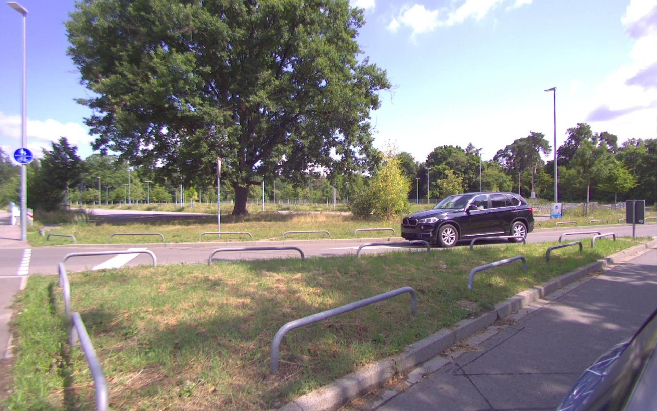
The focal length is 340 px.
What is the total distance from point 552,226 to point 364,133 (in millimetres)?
13384

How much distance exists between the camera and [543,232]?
15162mm

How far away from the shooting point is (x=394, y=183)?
2003cm

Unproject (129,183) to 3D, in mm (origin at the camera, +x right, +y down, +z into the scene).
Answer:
(-40720, -3635, 71246)

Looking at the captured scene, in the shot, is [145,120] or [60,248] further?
[145,120]

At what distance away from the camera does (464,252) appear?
7861 mm

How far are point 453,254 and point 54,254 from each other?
10867 mm

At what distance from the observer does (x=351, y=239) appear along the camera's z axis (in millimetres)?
12948

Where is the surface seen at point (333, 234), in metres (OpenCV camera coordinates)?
(0.41, 1.29, 14.06)

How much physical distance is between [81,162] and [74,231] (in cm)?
1786

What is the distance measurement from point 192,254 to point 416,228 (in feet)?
22.3

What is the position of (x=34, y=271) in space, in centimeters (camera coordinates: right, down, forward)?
(-561, 131, 658)

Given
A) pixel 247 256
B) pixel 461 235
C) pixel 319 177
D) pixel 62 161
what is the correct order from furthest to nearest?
1. pixel 62 161
2. pixel 319 177
3. pixel 461 235
4. pixel 247 256

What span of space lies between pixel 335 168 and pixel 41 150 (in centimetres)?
2330

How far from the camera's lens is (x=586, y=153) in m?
27.2

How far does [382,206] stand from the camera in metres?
22.8

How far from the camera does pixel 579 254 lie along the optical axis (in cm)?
741

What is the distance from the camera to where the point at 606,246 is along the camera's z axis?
849cm

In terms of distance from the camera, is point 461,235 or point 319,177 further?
point 319,177

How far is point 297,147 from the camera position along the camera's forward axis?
822 inches

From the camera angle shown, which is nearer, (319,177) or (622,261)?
(622,261)

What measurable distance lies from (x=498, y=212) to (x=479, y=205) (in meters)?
0.84

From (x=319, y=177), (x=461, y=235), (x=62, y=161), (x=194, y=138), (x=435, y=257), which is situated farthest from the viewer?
(x=62, y=161)
